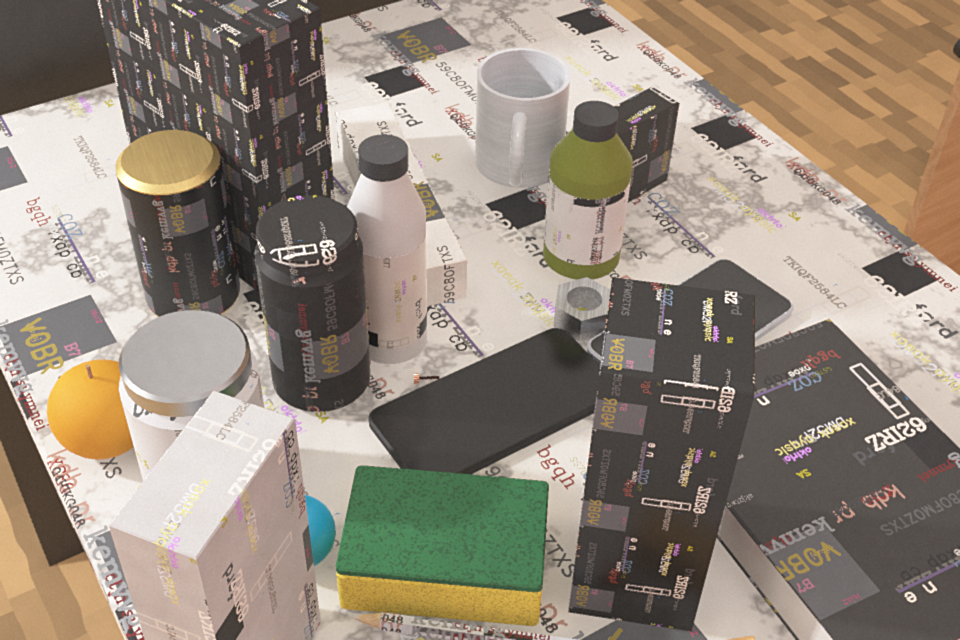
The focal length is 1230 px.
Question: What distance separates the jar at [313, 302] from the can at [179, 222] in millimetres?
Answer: 124

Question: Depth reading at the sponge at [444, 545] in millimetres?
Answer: 675

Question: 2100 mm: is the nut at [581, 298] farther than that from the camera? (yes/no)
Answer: no

